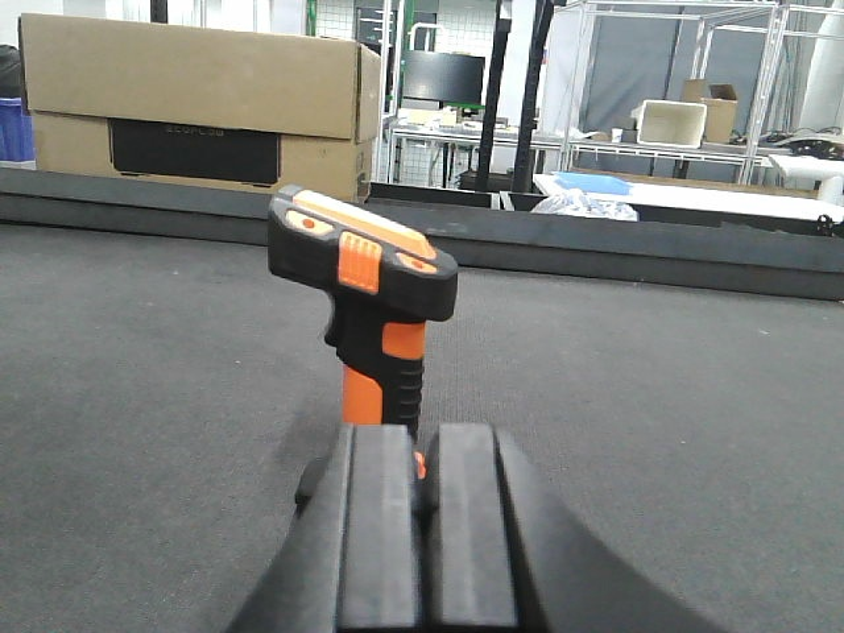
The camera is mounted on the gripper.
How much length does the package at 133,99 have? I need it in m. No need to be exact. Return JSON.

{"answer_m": 0.50}

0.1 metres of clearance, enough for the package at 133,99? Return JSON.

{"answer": false}

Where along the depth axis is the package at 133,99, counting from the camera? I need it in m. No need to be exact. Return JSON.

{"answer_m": 0.92}

